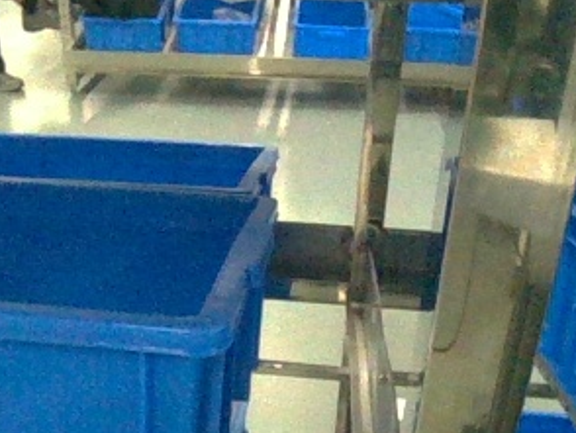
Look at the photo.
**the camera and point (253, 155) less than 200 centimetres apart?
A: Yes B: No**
A

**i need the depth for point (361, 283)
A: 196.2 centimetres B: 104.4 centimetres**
B

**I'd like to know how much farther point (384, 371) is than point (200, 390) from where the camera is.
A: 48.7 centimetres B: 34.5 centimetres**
B

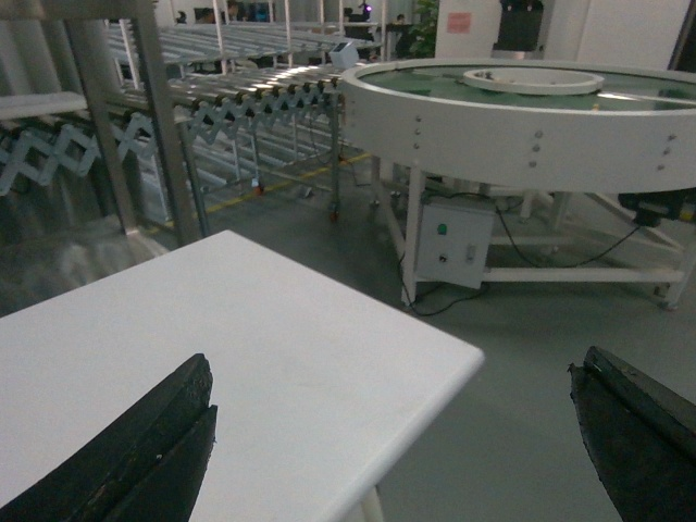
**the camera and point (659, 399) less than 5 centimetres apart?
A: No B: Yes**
A

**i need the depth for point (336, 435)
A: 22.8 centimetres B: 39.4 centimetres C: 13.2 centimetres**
B

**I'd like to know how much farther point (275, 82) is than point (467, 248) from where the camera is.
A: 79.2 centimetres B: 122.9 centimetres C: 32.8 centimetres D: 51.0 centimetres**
D

